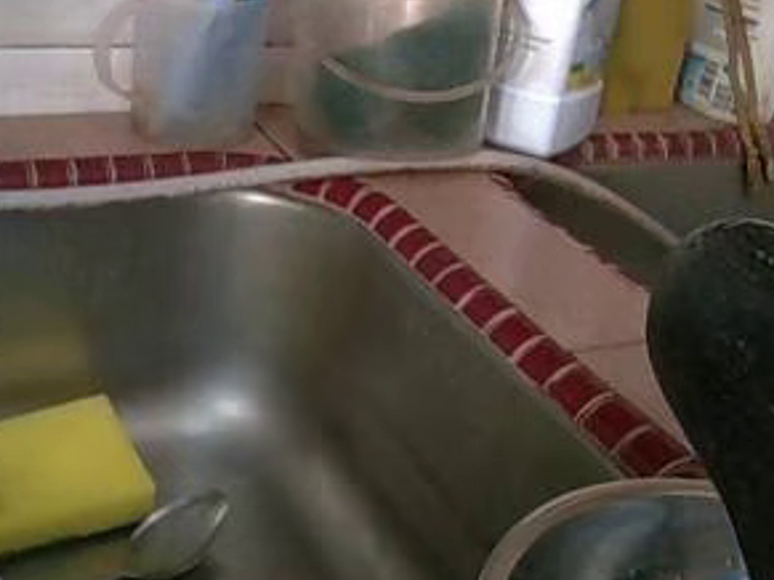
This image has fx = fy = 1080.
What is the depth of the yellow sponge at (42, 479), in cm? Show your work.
Real size ≈ 6.3 cm
Edges: (26, 416), (59, 539)
Size in the image = √((59 - 26)² + (539 - 416)²) = 127 px
Distance = focal length × real size / size in the image = 1080 × 6.3 / 127 = 53.6 cm
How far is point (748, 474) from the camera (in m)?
0.085
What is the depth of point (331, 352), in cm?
52.3
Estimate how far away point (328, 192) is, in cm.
53.0
